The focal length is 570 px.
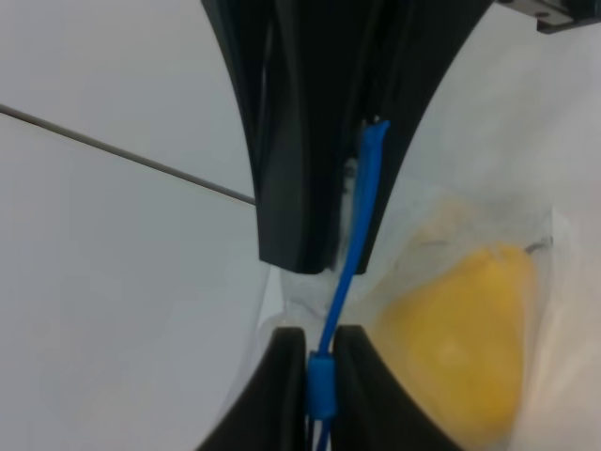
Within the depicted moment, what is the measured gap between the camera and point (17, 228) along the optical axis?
424mm

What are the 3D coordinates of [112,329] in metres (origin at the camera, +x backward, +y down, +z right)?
(-0.421, 0.078, -0.137)

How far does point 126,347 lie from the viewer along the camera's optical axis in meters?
0.42

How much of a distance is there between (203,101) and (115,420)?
262mm

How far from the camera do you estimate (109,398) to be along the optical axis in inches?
16.06

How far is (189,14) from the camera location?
19.72 inches

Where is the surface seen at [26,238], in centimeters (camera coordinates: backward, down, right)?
(-42.5, 1.2, -20.1)

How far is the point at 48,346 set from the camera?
406 millimetres

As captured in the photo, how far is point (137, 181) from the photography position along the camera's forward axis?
1.508 ft

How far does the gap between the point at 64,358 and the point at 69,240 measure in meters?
0.09

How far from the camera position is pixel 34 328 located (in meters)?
0.41

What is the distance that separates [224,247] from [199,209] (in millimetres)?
37

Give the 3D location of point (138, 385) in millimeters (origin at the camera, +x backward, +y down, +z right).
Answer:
(-415, 118, -116)

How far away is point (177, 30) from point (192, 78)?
44mm

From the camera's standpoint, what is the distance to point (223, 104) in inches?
19.57

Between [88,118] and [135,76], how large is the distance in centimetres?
5.4

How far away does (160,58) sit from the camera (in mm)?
491

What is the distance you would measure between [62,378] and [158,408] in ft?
0.23
